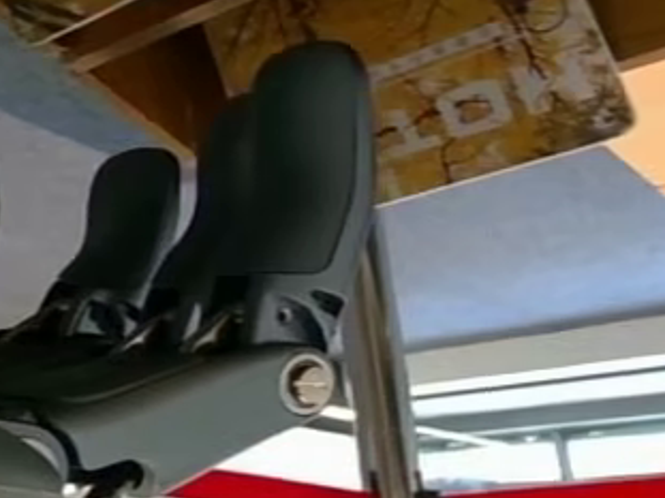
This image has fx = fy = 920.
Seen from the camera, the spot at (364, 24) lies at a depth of 13.7 centimetres.
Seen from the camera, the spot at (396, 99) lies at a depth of 13.5 centimetres.
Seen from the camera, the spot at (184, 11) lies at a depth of 12.8 centimetres.
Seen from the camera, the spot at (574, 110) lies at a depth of 12.7 centimetres.
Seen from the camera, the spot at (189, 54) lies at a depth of 15.4 centimetres.
